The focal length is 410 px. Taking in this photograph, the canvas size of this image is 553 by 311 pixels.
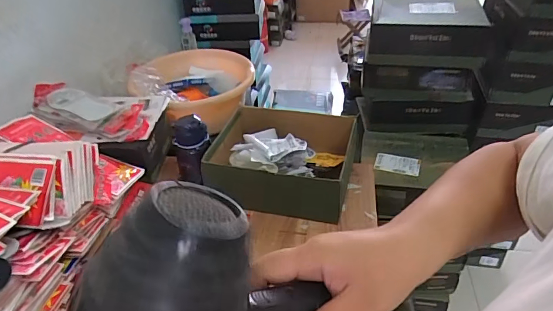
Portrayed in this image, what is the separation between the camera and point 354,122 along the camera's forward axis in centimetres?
104.2

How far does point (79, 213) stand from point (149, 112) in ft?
1.168

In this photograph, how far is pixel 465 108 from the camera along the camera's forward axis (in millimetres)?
1303

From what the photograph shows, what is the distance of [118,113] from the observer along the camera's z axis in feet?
3.308

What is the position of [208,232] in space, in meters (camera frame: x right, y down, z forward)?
(-0.029, 0.033, 0.178)

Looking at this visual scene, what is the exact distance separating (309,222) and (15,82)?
808mm

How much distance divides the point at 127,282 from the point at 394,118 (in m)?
1.292

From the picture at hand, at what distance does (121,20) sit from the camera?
1.540 meters

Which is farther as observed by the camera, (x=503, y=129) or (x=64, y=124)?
(x=503, y=129)

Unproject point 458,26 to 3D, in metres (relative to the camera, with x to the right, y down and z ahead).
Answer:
(0.519, -0.368, 1.151)

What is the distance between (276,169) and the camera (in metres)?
0.884

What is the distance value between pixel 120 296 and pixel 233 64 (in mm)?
1370

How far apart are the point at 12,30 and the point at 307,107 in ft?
4.492

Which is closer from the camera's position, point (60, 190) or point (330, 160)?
point (60, 190)

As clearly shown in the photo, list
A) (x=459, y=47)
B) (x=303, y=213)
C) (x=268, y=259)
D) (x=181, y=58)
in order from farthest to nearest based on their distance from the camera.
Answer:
(x=181, y=58)
(x=459, y=47)
(x=303, y=213)
(x=268, y=259)

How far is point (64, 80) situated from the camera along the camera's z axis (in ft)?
4.083

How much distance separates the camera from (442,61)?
1.219 meters

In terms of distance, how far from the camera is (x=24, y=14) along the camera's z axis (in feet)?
3.615

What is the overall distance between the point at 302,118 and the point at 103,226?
538 millimetres

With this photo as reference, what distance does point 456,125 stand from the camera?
1339mm

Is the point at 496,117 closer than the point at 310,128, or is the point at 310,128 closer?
the point at 310,128

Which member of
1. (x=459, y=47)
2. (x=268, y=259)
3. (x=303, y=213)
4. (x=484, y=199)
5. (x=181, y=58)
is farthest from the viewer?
(x=181, y=58)

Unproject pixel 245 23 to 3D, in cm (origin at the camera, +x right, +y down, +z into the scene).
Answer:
(-15.5, -65.9, 203.3)
